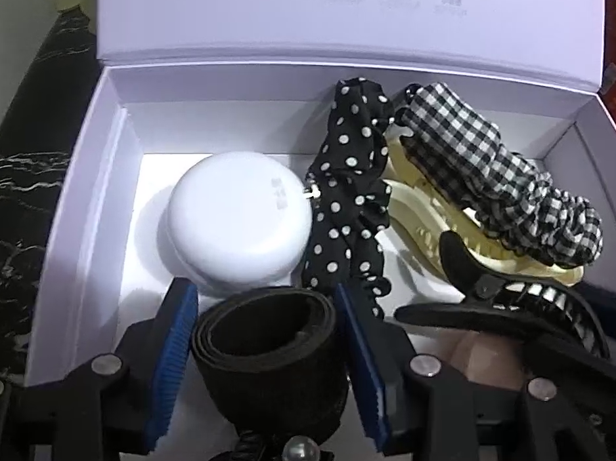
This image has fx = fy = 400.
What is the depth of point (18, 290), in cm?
14.9
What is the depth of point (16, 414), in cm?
6.0
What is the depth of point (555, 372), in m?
0.091
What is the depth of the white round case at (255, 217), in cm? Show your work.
True span ≈ 4.8 cm
Edge pixels: (168, 238), (310, 204)
Span in the image = sqrt((310 - 168)^2 + (238 - 204)^2) = 146 px
Depth = focal length * true span / span in the image = 400 * 4.8 / 146 = 13.2 cm
